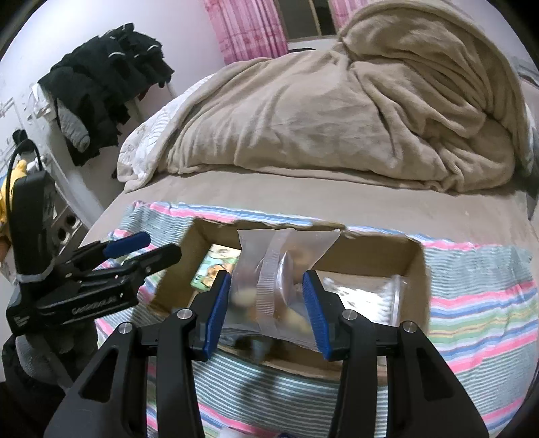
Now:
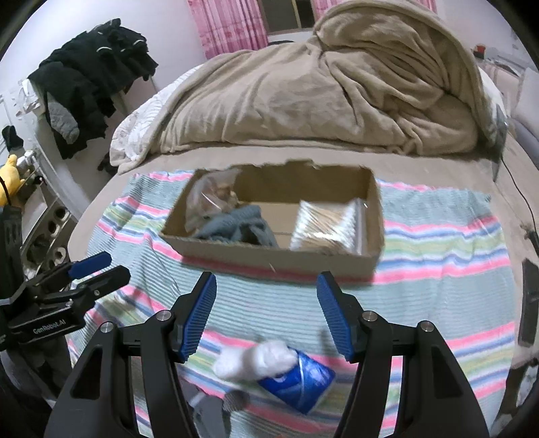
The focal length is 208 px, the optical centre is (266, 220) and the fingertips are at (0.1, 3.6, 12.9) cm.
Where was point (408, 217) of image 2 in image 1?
[446, 285]
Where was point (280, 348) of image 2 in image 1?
out of view
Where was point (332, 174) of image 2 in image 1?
[369, 243]
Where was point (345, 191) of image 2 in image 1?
[382, 264]
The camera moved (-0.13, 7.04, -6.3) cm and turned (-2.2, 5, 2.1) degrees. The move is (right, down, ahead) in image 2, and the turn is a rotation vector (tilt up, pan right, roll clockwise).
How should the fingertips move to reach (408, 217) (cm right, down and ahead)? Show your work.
Same point in image 1: (446, 285)
Lens distortion: too large to triangulate
Depth ≈ 25.4 cm
Right of the camera ≈ 20.9 cm
Down from the camera ≈ -0.4 cm
From the fingertips = (right, down, depth) − fingertips = (20.9, -0.4, 25.4) − (0.1, 3.6, 12.9) = (20.8, -4.0, 12.5) cm
Between the fingers? no
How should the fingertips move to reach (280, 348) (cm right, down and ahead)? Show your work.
Same point in image 1: out of view, so can't triangulate
Depth ≈ 15.4 cm
Right of the camera ≈ 1.2 cm
Down from the camera ≈ 11.0 cm
From the fingertips = (right, down, depth) − fingertips = (1.2, 11.0, 15.4) − (0.1, 3.6, 12.9) = (1.1, 7.4, 2.5) cm
Between the fingers? no
